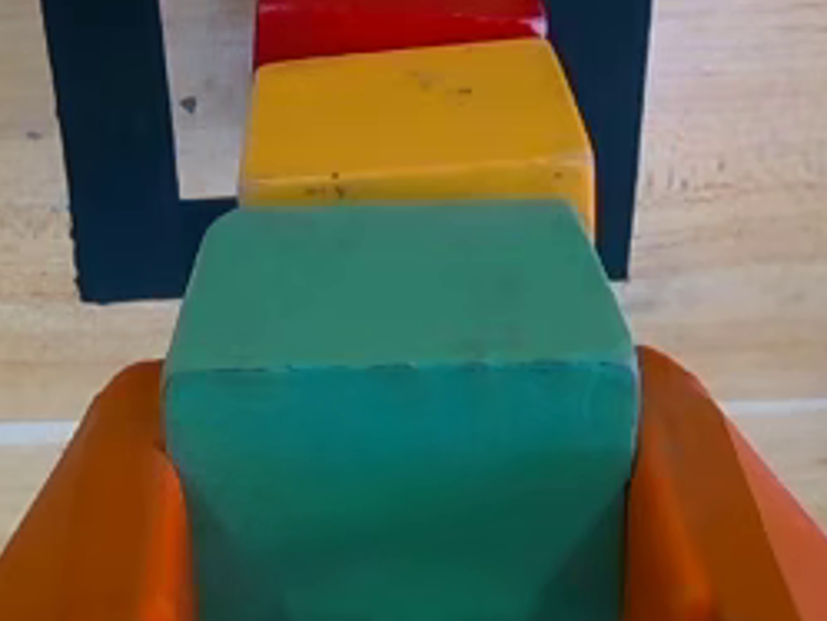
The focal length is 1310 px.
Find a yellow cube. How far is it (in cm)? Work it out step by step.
Location: (479, 117)
Edges: (251, 113), (586, 135)
Size in pixels = √((586 - 251)² + (135 - 113)²) = 336 px
Physical size ≈ 4.0 cm
Depth = focal length × physical size / size in pixels = 1310 × 4.0 / 336 = 15.6 cm
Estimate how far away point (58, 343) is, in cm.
25.1
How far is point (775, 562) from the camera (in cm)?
10.1
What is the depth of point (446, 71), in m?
0.165
